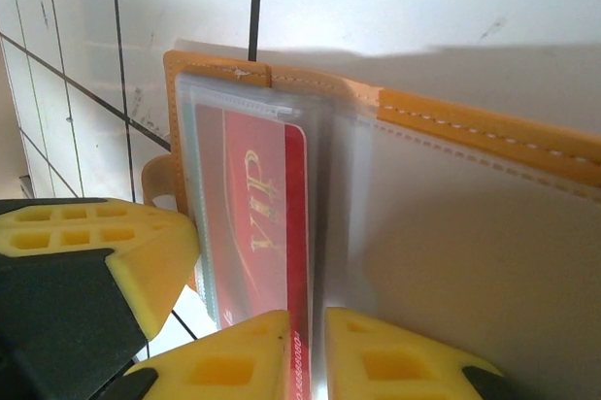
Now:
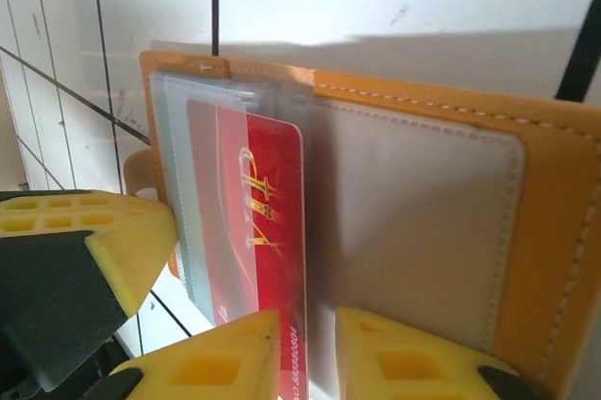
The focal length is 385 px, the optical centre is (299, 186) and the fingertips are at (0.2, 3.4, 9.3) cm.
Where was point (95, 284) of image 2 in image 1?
[115, 307]
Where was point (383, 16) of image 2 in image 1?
[470, 27]
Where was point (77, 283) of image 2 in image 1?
[95, 306]
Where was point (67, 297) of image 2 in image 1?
[84, 320]
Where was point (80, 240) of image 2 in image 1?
[100, 259]
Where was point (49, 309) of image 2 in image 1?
[65, 333]
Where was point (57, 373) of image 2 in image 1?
out of view
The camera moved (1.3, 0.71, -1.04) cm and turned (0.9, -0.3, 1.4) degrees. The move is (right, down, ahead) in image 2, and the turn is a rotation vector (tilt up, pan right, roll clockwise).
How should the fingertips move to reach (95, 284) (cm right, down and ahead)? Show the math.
Match in image 1: (115, 307)
Lens distortion: small
Without the rotation = (115, 307) rotated by (-0.9, 0.3, -1.4) degrees = (120, 318)
Disparity in y = 318 - 284 = 34 px
Pixels from centre = 318 - 186 = 132 px
Depth = (focal length · move down - pixels from centre · move ahead) / disparity = (385 · 0.71 - 132 · (-1.04)) / 34 = (273.35 - (-137.28)) / 34 = 410.63 / 34 = 12.1 cm
Right of the camera = (x - centre x) · depth / focal length = (95 - 299) · 12.1 / 385 = -6.4 cm
Down from the camera = (y - centre y) · depth / focal length = (284 - 186) · 12.1 / 385 = 3.1 cm
Offset = (right, down, depth) - fingertips = (-6.4, 3.1, 12.1) - (0.2, 3.4, 9.3) = (-6.6, -0.3, 2.8) cm
Between the fingers? no
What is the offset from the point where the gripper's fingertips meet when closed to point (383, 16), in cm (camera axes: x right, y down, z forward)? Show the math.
Match in image 1: (470, 27)
Lens distortion: small
Without the rotation = (470, 27) rotated by (-0.9, 0.3, -1.4) degrees = (467, 30)
Disparity in x = 467 - 383 = 84 px
Pixels from centre = 467 - 299 = 168 px
Depth = (focal length · move right - pixels from centre · move ahead) / disparity = (385 · 1.3 - 168 · (-1.04)) / 84 = (500.5 - (-174.72)) / 84 = 675.22 / 84 = 8.0 cm
Right of the camera = (x - centre x) · depth / focal length = (383 - 299) · 8.0 / 385 = 1.7 cm
Down from the camera = (y - centre y) · depth / focal length = (16 - 186) · 8.0 / 385 = -3.5 cm
Offset = (right, down, depth) - fingertips = (1.7, -3.5, 8.0) - (0.2, 3.4, 9.3) = (1.5, -6.9, -1.3) cm
Between the fingers? no
